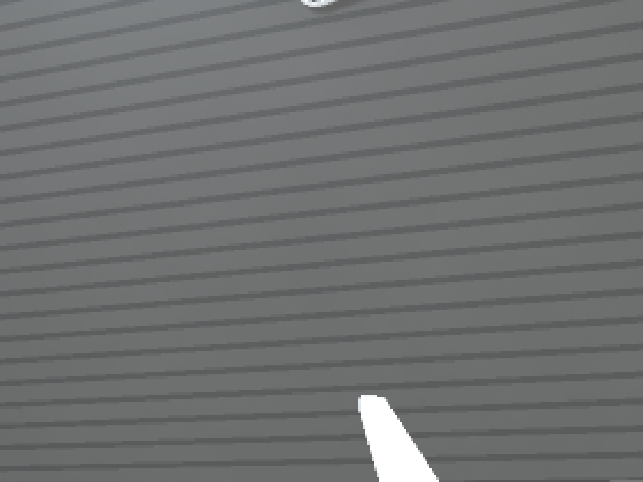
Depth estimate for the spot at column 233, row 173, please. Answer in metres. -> Roughly 0.428 metres.
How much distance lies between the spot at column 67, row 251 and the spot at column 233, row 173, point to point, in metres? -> Roughly 0.106 metres.
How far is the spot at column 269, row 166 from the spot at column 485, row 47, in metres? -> Roughly 0.117 metres.
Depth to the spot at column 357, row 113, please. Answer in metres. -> Roughly 0.414 metres.
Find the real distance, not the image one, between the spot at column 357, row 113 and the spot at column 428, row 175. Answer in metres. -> Roughly 0.046 metres.
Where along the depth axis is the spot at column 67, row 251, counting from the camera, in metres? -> Roughly 0.448 metres.
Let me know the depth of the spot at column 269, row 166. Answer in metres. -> Roughly 0.425 metres.
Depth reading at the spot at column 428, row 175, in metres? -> Roughly 0.417 metres.
